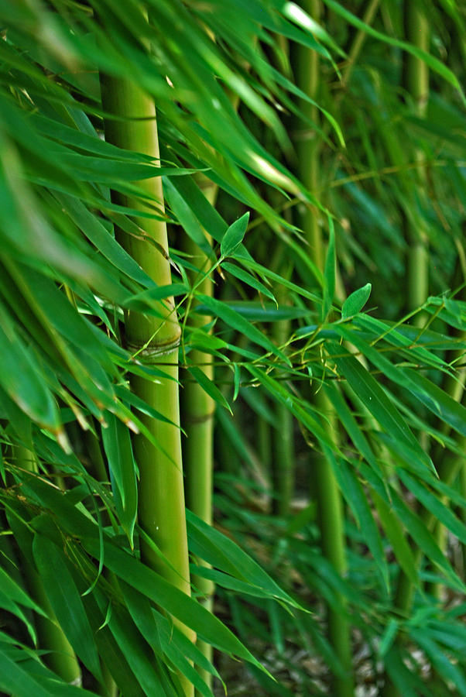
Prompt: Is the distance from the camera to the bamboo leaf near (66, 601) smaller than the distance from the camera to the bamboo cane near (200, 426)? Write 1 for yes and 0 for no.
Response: 1

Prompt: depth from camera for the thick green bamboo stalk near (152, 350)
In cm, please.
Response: ~80.2 cm

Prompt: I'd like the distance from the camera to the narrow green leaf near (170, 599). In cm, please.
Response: ~80.2 cm

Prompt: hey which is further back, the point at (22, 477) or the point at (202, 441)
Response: The point at (202, 441)

